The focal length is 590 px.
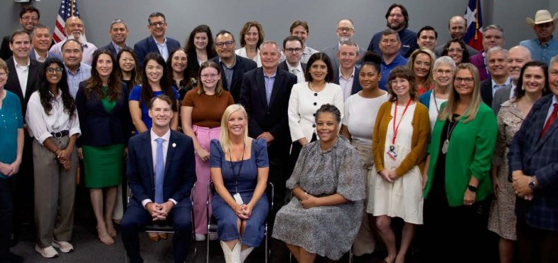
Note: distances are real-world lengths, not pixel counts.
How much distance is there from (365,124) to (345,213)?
2.50 feet

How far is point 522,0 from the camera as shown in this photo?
7.95 m

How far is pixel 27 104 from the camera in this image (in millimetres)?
4483

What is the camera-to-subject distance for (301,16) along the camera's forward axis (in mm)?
8204

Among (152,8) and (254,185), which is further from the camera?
(152,8)

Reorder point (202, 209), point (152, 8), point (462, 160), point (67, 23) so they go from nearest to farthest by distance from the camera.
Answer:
1. point (462, 160)
2. point (202, 209)
3. point (67, 23)
4. point (152, 8)

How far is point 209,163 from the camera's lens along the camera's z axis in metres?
4.61

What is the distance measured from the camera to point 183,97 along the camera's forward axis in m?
4.95

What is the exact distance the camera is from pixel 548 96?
11.4 ft

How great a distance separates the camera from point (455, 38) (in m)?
6.29

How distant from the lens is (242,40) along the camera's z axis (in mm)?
5921

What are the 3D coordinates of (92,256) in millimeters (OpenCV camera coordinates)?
(-1460, 984, 4566)

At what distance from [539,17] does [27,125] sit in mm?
4611

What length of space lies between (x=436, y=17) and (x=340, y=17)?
4.44ft

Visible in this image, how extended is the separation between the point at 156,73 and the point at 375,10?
14.4 ft

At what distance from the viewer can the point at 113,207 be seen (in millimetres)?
5041

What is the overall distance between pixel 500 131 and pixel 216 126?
210cm

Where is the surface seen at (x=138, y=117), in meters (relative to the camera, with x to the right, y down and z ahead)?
(-1.14, -0.11, 4.73)

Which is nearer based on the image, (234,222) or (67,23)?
(234,222)

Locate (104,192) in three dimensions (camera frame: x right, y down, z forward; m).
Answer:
(-1.52, 0.53, 5.06)

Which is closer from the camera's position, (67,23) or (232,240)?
(232,240)

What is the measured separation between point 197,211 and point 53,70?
157 centimetres

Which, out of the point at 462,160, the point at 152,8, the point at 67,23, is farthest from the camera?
the point at 152,8
